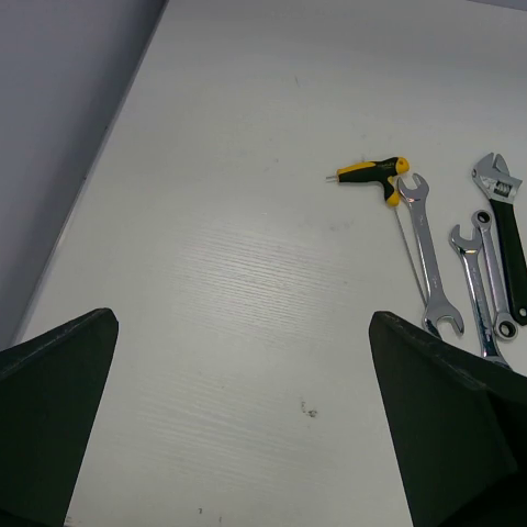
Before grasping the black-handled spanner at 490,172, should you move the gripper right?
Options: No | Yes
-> Yes
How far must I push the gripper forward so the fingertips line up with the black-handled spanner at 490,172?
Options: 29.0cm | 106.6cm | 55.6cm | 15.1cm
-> 29.0cm
